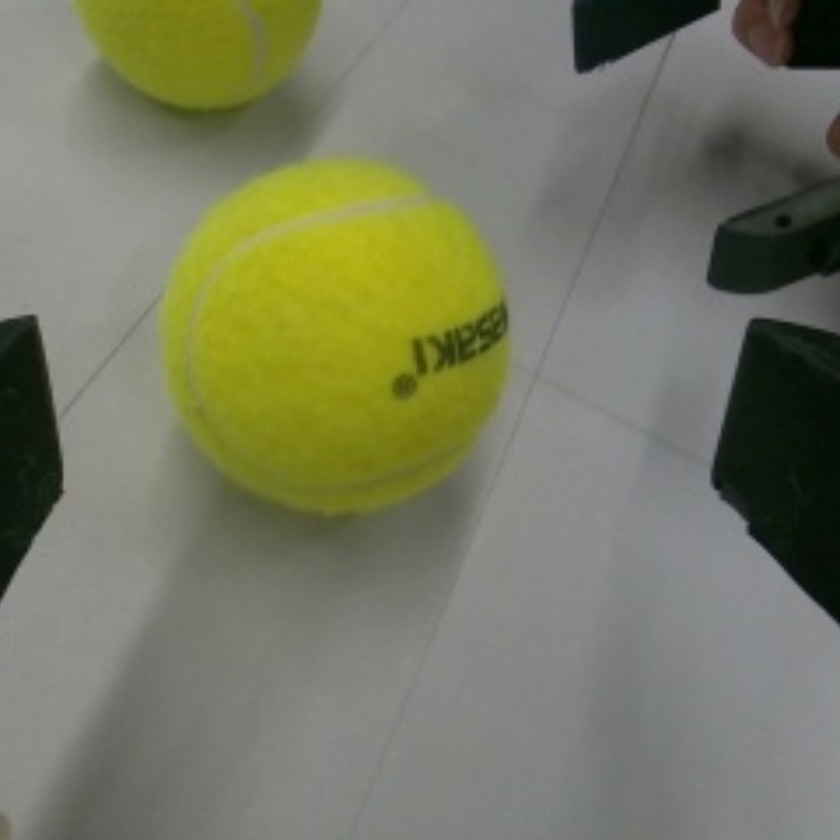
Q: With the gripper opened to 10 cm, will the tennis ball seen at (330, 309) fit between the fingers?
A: Yep.
